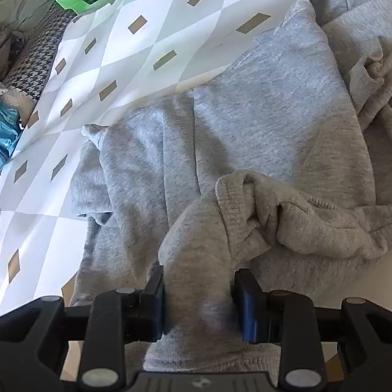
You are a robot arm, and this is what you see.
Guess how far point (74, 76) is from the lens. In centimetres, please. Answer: roughly 79.8 centimetres
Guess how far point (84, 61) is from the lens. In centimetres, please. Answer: roughly 78.7 centimetres
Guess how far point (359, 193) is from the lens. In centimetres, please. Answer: roughly 18.3 centimetres
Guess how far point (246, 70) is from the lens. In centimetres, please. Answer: roughly 28.5 centimetres
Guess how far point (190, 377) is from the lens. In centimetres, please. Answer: roughly 5.9 centimetres
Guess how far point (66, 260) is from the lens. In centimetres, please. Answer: roughly 43.6 centimetres
